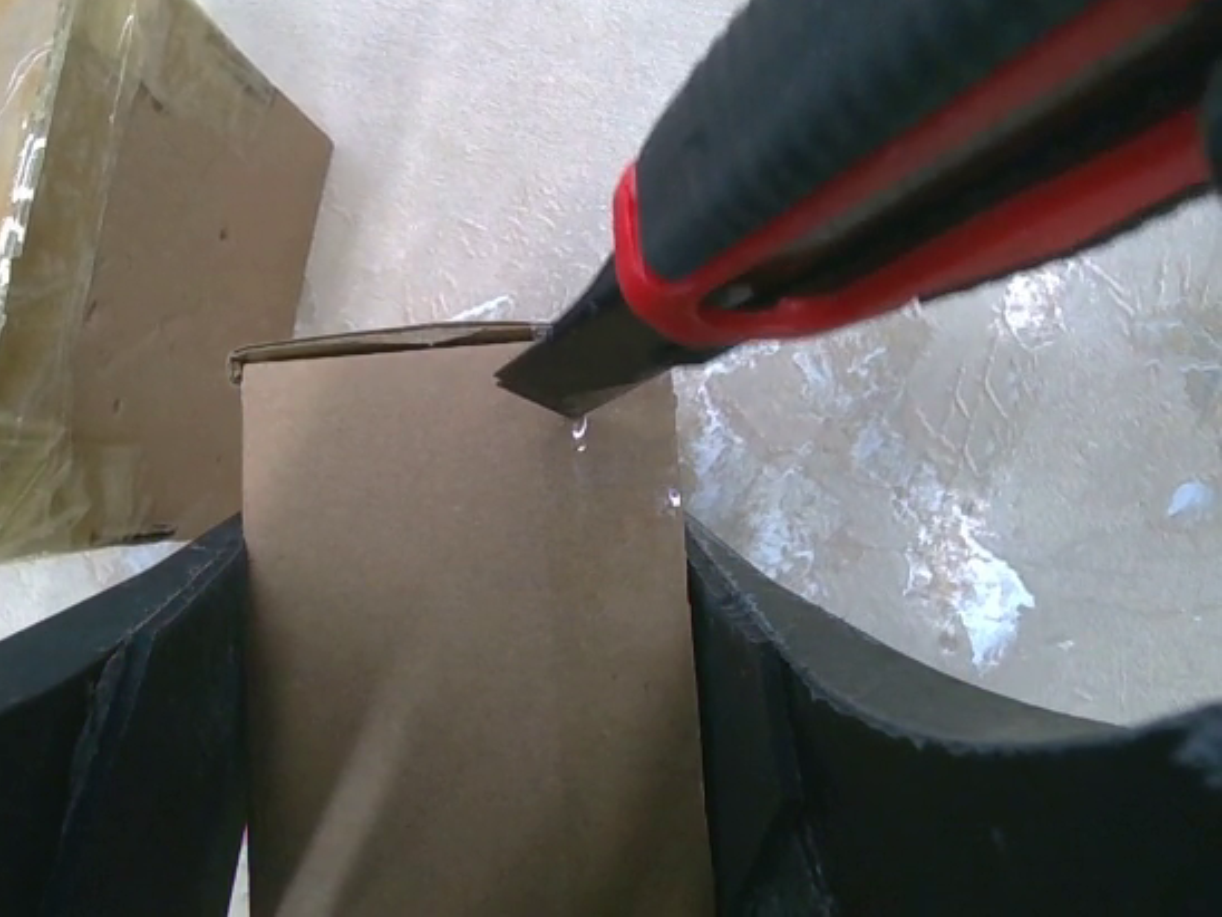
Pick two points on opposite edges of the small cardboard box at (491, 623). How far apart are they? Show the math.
True size ≈ 5.6 cm
Endpoints: (252, 631), (687, 617)
Size in pixels = sqrt((687 - 252)^2 + (631 - 617)^2) = 435 px
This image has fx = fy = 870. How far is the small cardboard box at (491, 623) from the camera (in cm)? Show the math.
Depth = focal length * true size / size in pixels = 870 * 5.6 / 435 = 11.2 cm
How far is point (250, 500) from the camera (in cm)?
11.6
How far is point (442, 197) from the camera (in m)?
0.23
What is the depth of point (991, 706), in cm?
7.2
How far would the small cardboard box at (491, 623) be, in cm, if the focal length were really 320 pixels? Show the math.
Depth = focal length * true size / size in pixels = 320 * 5.6 / 435 = 4.1 cm
